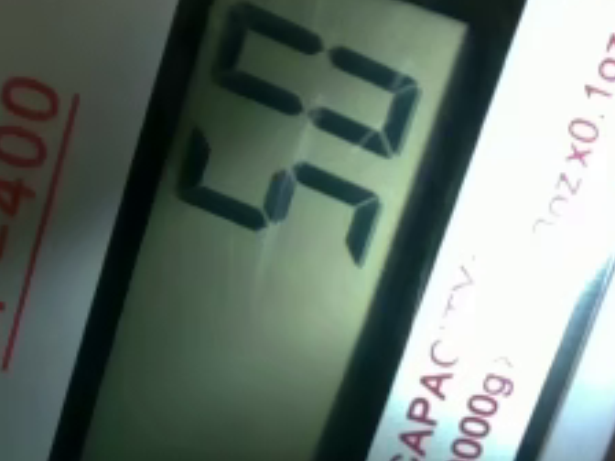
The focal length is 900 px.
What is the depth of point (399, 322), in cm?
7.5
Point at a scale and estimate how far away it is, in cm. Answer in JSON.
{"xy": [116, 171], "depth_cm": 7.0}
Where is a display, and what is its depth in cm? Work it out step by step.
Position in the image: (322, 67)
Edge pixels: (139, 254), (364, 325)
Size in the image = √((364 − 139)² + (325 − 254)²) = 236 px
Real size ≈ 1.9 cm
Distance = focal length × real size ÷ size in the image = 900 × 1.9 ÷ 236 = 7.2 cm
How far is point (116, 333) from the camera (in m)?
0.073
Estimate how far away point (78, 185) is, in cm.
7.0
